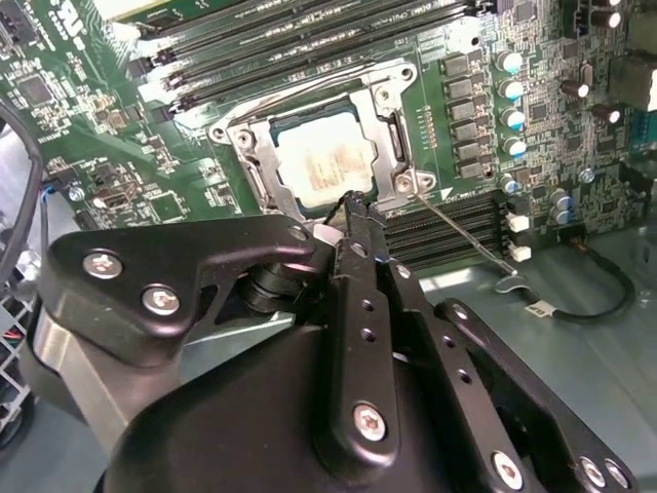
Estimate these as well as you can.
Query: The thin locking lever @ [476, 243] is it farther from camera than point [545, 377]? Answer yes or no.
Result: yes
Query: Which is nearer to the camera, would you say: point [359, 273] or the cpu cover @ [263, 171]?
Result: point [359, 273]
Query: In this image, is point [640, 45] over 3 inches away from the camera? Answer yes or no.
Result: yes
Query: Depth order question: does point [451, 401] come after point [609, 174] going away from the camera? Answer yes or no.
Result: no
